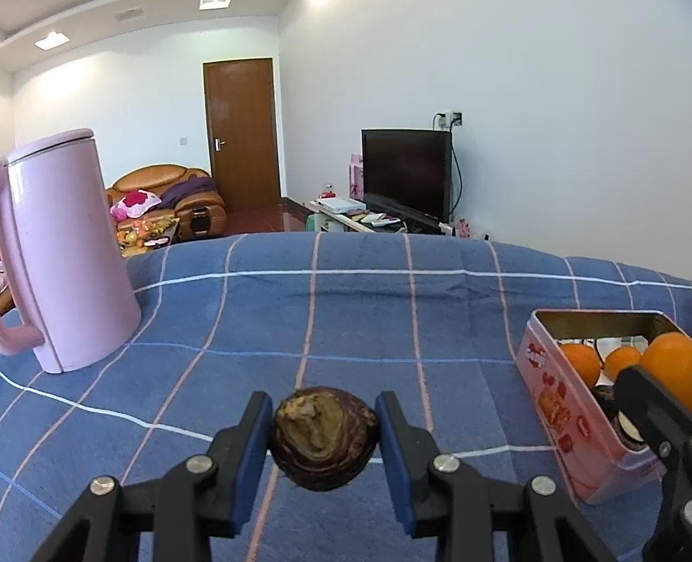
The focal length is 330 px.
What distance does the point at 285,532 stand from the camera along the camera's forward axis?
12.6cm

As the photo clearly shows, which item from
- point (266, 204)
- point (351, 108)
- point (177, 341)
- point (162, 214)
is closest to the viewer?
point (177, 341)

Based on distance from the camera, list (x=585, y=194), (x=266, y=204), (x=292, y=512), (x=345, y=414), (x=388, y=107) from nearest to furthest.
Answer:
1. (x=345, y=414)
2. (x=292, y=512)
3. (x=585, y=194)
4. (x=388, y=107)
5. (x=266, y=204)

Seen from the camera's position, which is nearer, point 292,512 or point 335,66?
point 292,512

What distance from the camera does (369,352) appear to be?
0.264 m

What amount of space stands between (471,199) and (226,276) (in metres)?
1.460

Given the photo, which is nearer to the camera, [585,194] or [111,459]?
[111,459]

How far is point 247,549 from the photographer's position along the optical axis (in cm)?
11.5

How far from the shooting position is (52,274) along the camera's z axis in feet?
0.662

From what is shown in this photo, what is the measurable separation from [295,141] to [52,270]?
378.9cm

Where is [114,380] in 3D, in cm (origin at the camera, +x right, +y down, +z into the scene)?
(-19.4, 7.9, 22.0)

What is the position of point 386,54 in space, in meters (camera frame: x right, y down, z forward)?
(0.286, -1.493, 1.802)

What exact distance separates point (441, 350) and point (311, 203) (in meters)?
2.207

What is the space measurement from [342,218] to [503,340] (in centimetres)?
177.6

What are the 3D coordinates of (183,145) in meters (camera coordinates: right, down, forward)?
(-1.935, -1.718, 3.476)

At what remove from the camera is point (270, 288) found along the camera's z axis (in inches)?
12.24

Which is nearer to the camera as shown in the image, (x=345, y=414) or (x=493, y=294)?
(x=345, y=414)

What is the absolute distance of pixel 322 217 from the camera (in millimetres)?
2349

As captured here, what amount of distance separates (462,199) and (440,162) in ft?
0.756

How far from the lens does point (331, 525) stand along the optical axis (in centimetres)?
13.2

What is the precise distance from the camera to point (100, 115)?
9.239 ft

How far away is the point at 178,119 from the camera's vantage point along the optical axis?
3335 millimetres

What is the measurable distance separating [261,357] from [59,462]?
183 millimetres
